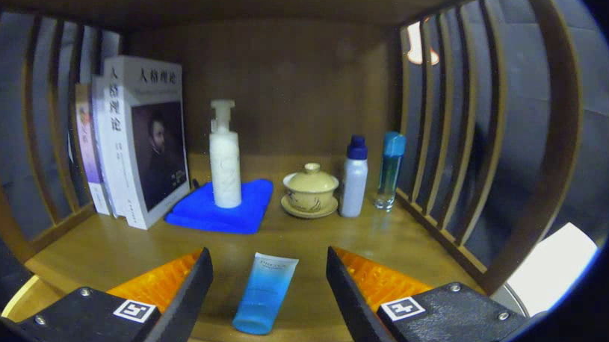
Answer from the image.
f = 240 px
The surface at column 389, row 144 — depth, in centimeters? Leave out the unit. 36.3
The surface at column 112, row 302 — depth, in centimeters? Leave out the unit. 6.0
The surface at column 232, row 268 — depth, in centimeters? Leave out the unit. 24.7
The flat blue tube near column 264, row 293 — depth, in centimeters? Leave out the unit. 18.6
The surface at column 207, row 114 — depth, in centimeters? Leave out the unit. 40.0
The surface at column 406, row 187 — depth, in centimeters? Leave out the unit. 41.9
